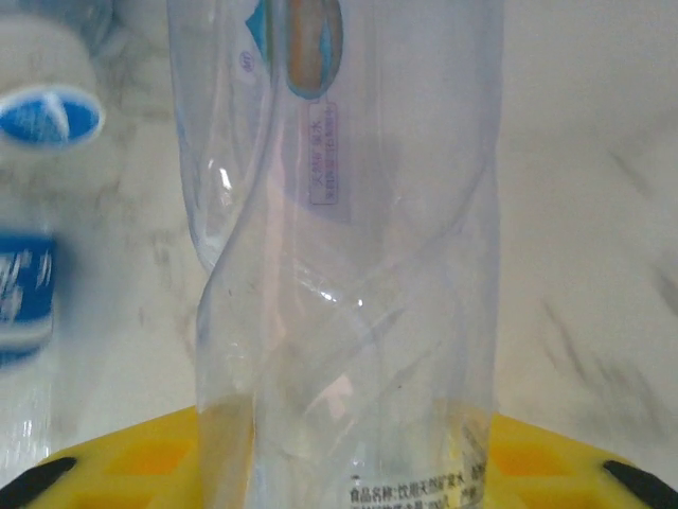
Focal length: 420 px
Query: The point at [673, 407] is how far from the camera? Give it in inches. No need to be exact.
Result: 4 inches
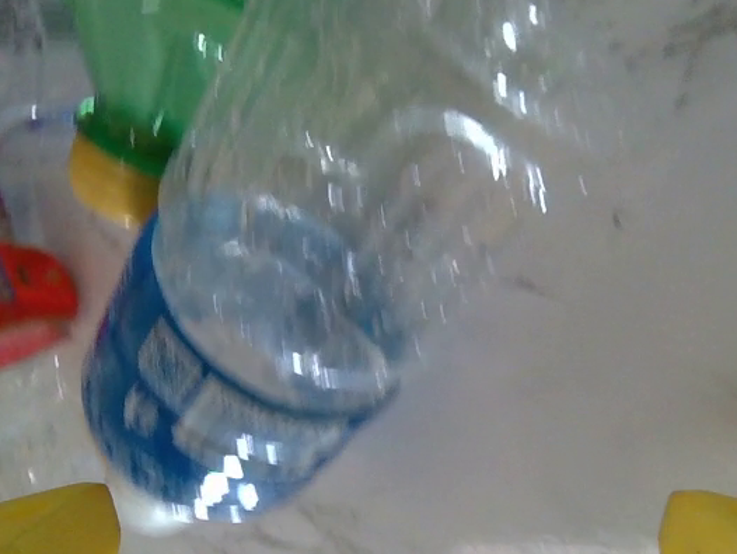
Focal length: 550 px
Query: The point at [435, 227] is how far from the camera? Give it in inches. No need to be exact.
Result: 5 inches
